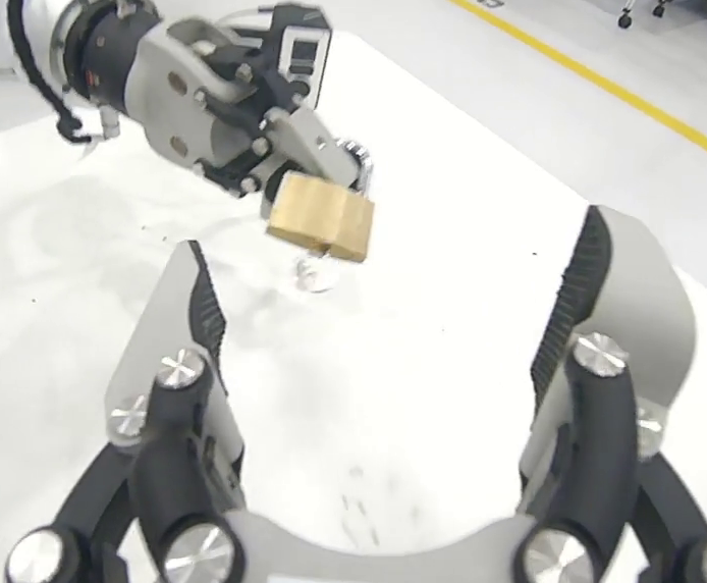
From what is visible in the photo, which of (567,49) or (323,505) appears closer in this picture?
(323,505)

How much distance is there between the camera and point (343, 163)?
9.24 inches

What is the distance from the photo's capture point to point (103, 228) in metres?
0.412

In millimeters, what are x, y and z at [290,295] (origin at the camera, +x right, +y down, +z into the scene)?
(-45, 1, 378)

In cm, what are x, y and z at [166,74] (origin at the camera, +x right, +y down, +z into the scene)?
(-8.7, -10.2, 21.9)

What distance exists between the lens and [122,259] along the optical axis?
1.294 ft

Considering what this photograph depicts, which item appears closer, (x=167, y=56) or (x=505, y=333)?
(x=167, y=56)

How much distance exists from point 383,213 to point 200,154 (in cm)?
21.3

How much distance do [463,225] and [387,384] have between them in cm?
16.7

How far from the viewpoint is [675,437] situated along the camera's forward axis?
32.3cm

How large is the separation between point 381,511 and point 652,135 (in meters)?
1.915

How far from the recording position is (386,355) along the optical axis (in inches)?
13.82

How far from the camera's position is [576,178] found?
5.026 feet

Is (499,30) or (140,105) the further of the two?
(499,30)

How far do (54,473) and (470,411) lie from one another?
26.4 centimetres

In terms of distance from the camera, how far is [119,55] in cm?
22.8

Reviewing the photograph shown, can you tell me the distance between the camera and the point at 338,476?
11.93 inches

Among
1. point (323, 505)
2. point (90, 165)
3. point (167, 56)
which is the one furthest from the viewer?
point (90, 165)

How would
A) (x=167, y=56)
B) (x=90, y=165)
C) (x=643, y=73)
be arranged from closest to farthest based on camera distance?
(x=167, y=56) < (x=90, y=165) < (x=643, y=73)

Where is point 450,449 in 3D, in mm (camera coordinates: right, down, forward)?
(63, 98, 314)

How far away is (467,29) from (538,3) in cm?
53.9

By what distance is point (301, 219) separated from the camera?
0.699 feet

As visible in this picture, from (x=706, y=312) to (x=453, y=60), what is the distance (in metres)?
1.883
